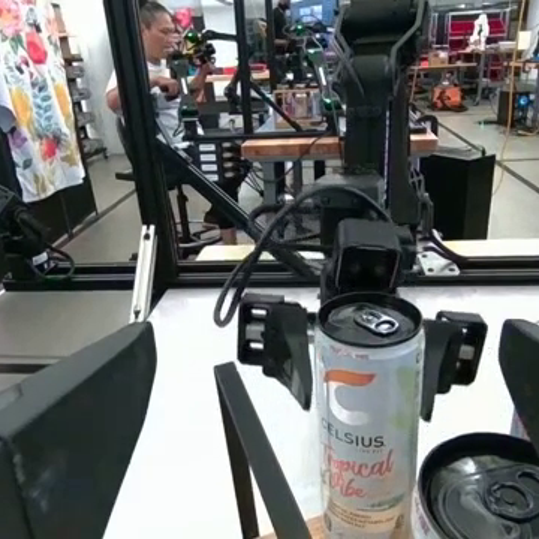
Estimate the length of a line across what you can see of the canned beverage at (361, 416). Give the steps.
True span ≈ 5.2 cm
Edges: (319, 416), (418, 416)
Span in pixels = 418 - 319 = 99 px
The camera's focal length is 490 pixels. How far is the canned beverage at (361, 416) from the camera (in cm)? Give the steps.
Distance = focal length * true span / span in pixels = 490 * 5.2 / 99 = 25.7 cm
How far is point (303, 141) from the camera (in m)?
2.175
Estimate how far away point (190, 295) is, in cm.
74.8
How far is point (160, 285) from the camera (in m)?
0.766
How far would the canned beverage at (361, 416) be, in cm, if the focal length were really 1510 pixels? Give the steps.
Distance = focal length * true span / span in pixels = 1510 * 5.2 / 99 = 79.3 cm
